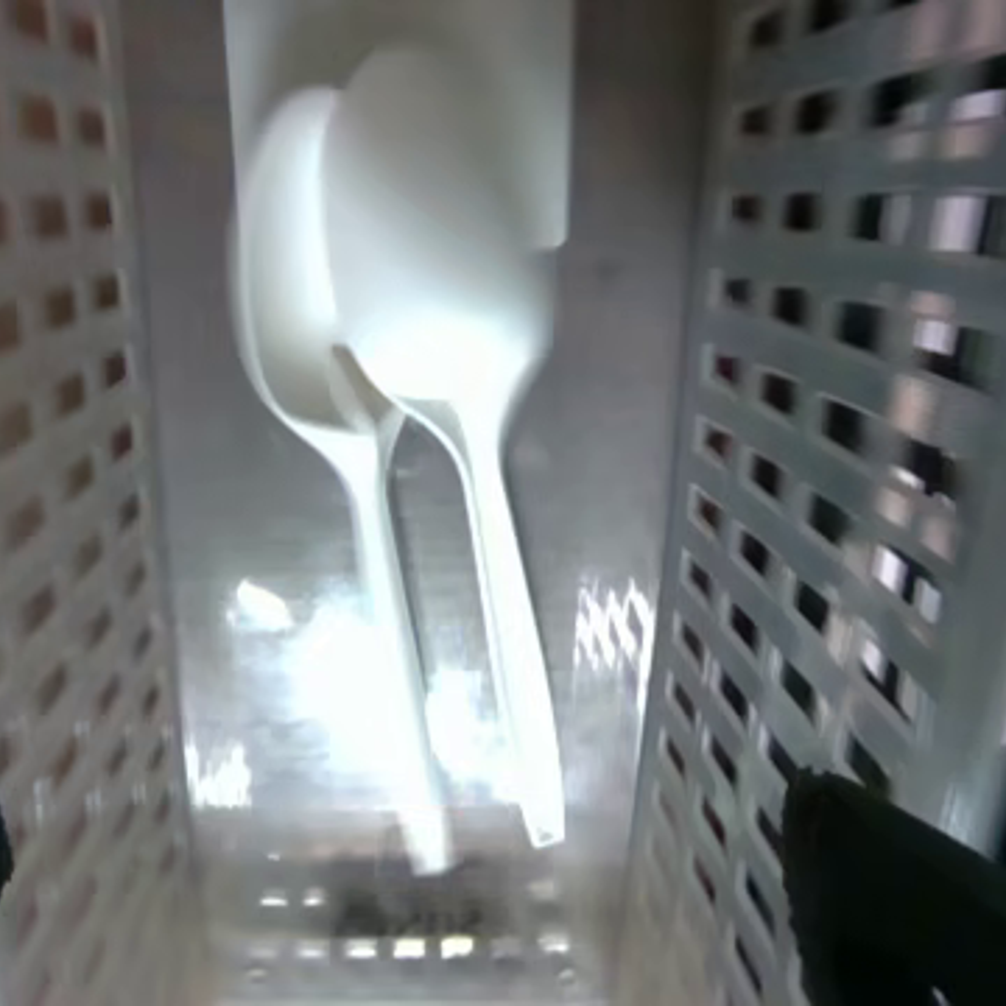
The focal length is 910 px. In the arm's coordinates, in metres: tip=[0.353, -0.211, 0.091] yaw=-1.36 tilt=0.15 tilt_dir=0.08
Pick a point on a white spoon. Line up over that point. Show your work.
White spoon: pixel (314, 392)
Where the gripper would land: (367, 525)
Offset right in the image: about -0.010 m
Offset up in the image: about 0.028 m
Image right, in the arm's axes = (cos(yaw), sin(yaw)) = (cos(-1.36), sin(-1.36)) = (0.209, -0.978)
Image up, in the arm's axes = (-sin(yaw), cos(yaw)) = (0.978, 0.209)
Move = offset right * image right + offset up * image up = -0.010 * (0.209, -0.978) + 0.028 * (0.978, 0.209) = (0.025, 0.016) m
New position = tip + move = (0.353, -0.211) + (0.025, 0.016) = (0.378, -0.195) m
Length of the move = sqrt(0.025^2 + 0.016^2) = 0.030 m
Lined up to begin with (within 0.02 m)? 0.030 >= 0.02, so no
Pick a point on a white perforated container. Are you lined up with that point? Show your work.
White perforated container: pixel (929, 127)
Where the gripper would land: (367, 525)
Offset right in the image: about 0.066 m
Offset up in the image: about 0.072 m
Image right, in the arm's axes = (cos(yaw), sin(yaw)) = (cos(-1.36), sin(-1.36)) = (0.209, -0.978)
Image up, in the arm's axes = (-sin(yaw), cos(yaw)) = (0.978, 0.209)
Move = offset right * image right + offset up * image up = 0.066 * (0.209, -0.978) + 0.072 * (0.978, 0.209) = (0.084, -0.050) m
New position = tip + move = (0.353, -0.211) + (0.084, -0.050) = (0.437, -0.261) m
Length of the move = sqrt(0.084^2 + (-0.050)^2) = 0.098 m
Lined up (within 0.02 m)? 0.098 >= 0.02, so no
